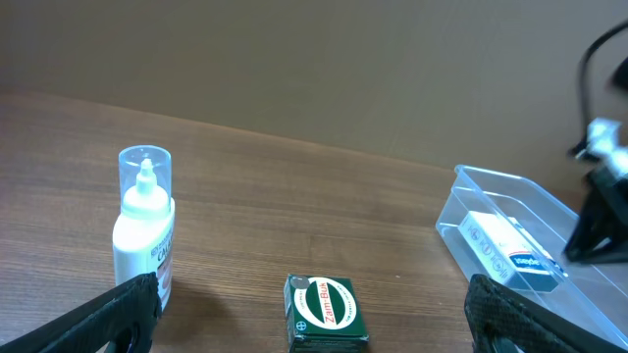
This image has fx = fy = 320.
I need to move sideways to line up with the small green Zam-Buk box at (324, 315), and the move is 0.008 metres right.
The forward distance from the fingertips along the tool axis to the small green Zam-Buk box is 0.112 metres.
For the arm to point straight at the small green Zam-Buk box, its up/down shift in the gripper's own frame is 0.143 metres down.
